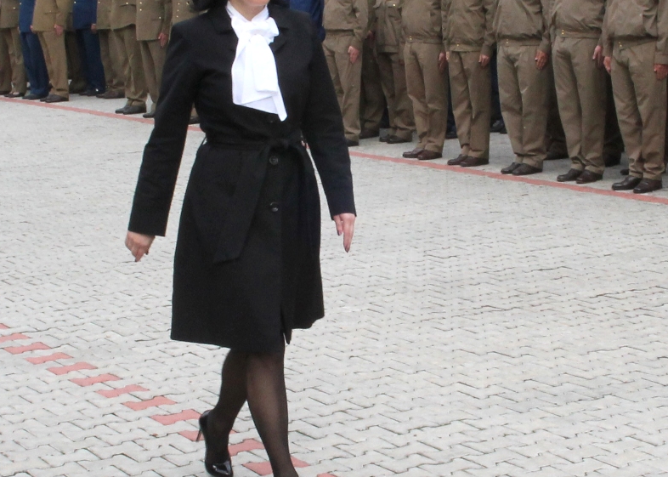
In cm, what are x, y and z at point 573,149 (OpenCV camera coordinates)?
(201, -75, 1224)

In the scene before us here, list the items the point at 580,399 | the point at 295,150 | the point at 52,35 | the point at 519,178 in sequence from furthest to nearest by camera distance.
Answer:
the point at 52,35, the point at 519,178, the point at 580,399, the point at 295,150

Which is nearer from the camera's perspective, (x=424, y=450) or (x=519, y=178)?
(x=424, y=450)

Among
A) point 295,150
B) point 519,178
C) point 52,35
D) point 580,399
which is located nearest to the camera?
point 295,150

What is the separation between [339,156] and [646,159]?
284 inches

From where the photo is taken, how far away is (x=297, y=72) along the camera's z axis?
15.4 feet

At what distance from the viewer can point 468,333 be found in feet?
23.3

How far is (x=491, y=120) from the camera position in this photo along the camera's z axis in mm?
14598

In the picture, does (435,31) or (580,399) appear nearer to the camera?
(580,399)

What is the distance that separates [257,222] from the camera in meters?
4.64

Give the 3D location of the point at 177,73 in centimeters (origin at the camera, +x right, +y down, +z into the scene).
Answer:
(-51, -53, 468)

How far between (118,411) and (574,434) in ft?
6.01

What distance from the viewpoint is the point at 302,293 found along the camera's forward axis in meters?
4.81

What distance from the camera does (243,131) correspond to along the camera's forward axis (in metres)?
4.69

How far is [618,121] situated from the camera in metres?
12.1

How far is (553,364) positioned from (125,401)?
74.8 inches

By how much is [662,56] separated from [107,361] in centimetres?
601

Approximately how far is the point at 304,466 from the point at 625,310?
2785 millimetres

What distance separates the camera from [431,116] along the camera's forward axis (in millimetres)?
13890

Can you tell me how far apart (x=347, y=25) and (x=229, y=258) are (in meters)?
10.2

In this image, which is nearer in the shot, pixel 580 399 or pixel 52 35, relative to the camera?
pixel 580 399

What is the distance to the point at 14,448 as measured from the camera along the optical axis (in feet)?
18.2

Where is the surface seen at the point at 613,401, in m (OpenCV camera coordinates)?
(1.13, 0.66, 5.97)
